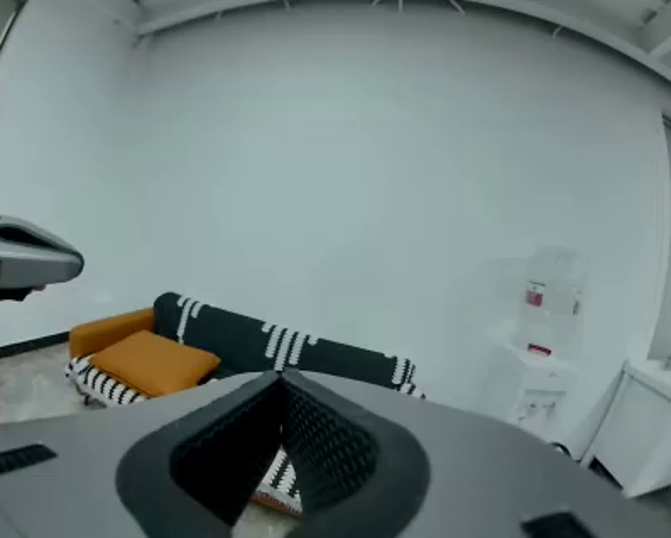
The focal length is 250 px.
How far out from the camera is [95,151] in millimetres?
1227

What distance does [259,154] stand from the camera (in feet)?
4.22

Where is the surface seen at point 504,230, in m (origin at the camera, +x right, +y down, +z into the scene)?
(0.803, -0.162, 1.135)

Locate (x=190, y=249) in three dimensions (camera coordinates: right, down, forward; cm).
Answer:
(-87.9, -10.8, 138.5)

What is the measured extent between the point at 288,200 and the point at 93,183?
1533 mm

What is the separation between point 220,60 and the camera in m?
1.26

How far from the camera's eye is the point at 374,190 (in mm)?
1214

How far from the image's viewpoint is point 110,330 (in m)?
1.01

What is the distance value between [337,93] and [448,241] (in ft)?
3.09

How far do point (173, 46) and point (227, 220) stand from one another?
1.59m

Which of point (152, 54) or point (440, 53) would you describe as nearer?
point (440, 53)

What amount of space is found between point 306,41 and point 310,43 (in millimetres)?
29

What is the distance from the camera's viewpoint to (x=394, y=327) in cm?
125.2

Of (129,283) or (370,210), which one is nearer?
(370,210)

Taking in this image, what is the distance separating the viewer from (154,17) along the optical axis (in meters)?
1.13

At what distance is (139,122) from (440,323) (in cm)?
238.4

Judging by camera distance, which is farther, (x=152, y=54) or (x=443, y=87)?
(x=152, y=54)

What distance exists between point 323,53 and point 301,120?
0.45 metres

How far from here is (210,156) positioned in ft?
4.35

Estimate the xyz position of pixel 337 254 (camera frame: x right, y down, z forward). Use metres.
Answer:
(0.010, -0.070, 1.267)

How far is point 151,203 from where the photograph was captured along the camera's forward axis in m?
1.40
